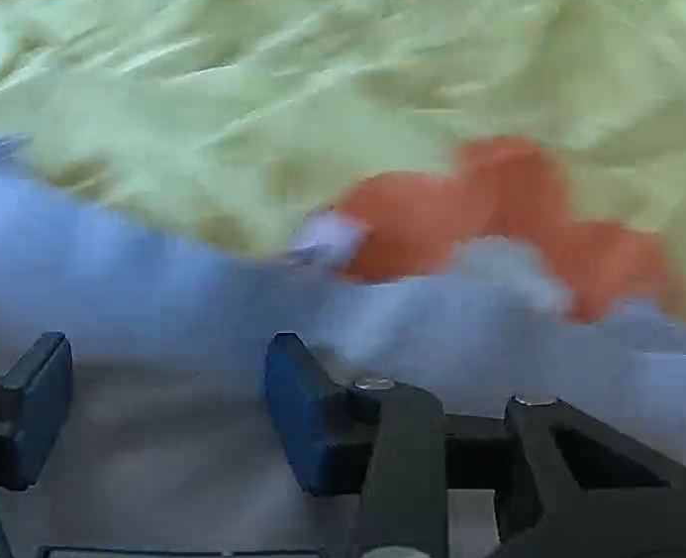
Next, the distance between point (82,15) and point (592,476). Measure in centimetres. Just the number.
26
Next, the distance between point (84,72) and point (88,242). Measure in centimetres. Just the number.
10
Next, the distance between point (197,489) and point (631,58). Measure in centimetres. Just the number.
23
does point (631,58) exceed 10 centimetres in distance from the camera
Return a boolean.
true
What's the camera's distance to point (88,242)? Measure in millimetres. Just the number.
174
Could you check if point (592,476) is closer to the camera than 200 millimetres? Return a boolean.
true
